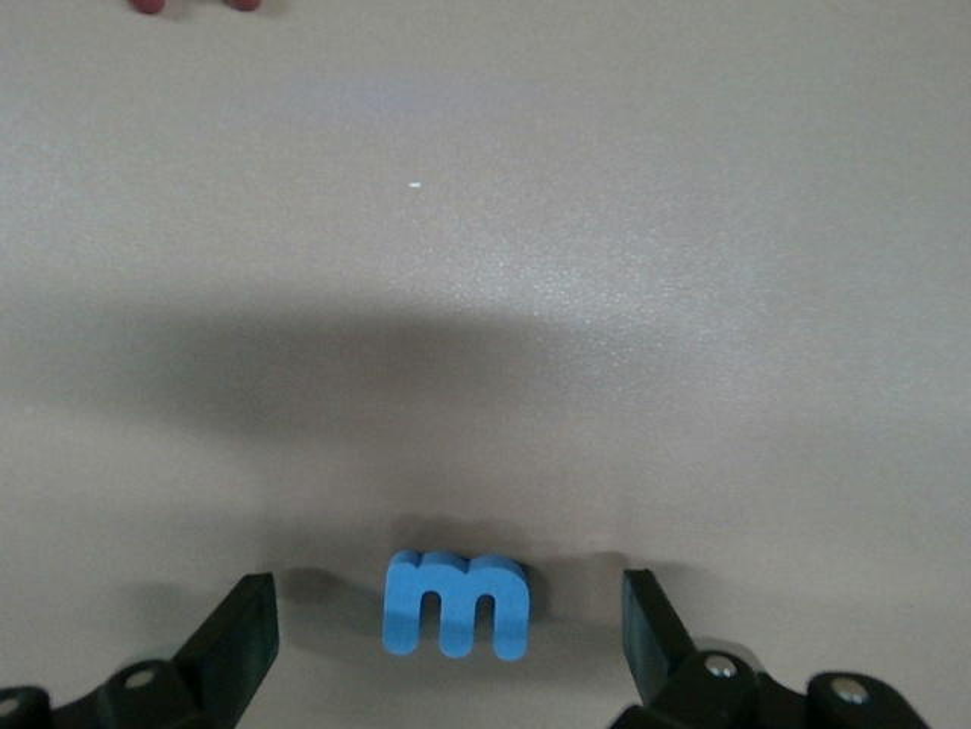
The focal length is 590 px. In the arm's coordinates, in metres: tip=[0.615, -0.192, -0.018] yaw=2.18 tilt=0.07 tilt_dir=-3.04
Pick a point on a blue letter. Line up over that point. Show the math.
Blue letter: at (454, 603)
Where the gripper would land: (450, 580)
Gap right in the image ≈ 0.001 m
Gap up in the image ≈ 0.004 m
Image right, in the arm's axes = (cos(yaw), sin(yaw)) = (cos(2.18), sin(2.18)) = (-0.572, 0.820)
Image up, in the arm's axes = (-sin(yaw), cos(yaw)) = (-0.820, -0.572)
Move = gap right · image right + gap up · image up = 0.001 · (-0.572, 0.820) + 0.004 · (-0.820, -0.572) = (-0.004, -0.001) m
Goal = tip + move = (0.615, -0.192) + (-0.004, -0.001) = (0.611, -0.193) m
Length of the move = √((-0.004)² + (-0.001)²) = 0.004 m
Lined up before the move (within 0.02 m)? 0.004 < 0.02, so yes
